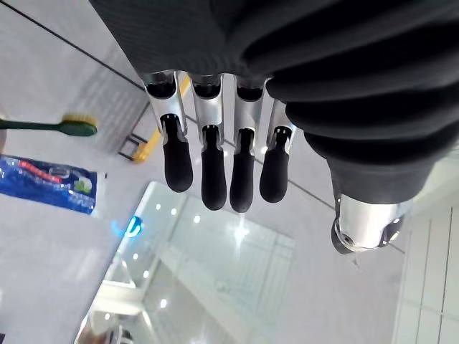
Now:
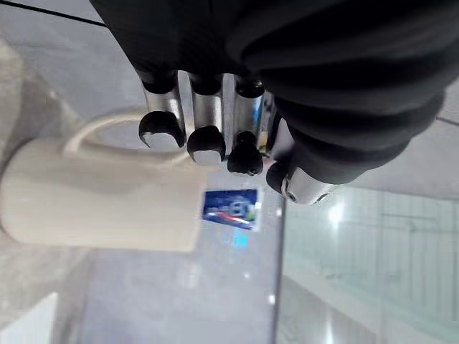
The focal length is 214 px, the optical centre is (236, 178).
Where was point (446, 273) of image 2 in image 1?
[246, 269]
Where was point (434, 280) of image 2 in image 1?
[236, 272]
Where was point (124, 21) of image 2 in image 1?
on the gripper
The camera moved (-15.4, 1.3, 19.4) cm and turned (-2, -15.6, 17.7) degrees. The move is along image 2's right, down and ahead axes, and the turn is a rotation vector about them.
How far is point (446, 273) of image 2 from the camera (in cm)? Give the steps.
In image 1: (246, 269)
Lens distortion: small
Corrected for the turn = (246, 269) rotated by (2, 15.6, -17.7) degrees = (334, 249)
Shift in x = 334 − 446 = -112 px
Pixels from centre = 334 − 236 = 98 px
Depth = (focal length × move right − pixels from centre × move ahead) / shift = (214 × (-15.4) − 98 × 19.4) / (-112) = (-3295.6 − 1901.2) / (-112) = -5196.8 / (-112) = 46.4 cm
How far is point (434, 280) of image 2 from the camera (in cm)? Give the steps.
In image 1: (236, 272)
Lens distortion: small
Corrected for the turn = (236, 272) rotated by (2, 15.6, -17.7) degrees = (324, 254)
Shift in x = 324 − 434 = -110 px
Pixels from centre = 324 − 236 = 88 px
Depth = (focal length × move right − pixels from centre × move ahead) / shift = (214 × (-15.4) − 88 × 19.4) / (-110) = (-3295.6 − 1707.2) / (-110) = -5002.8 / (-110) = 45.5 cm
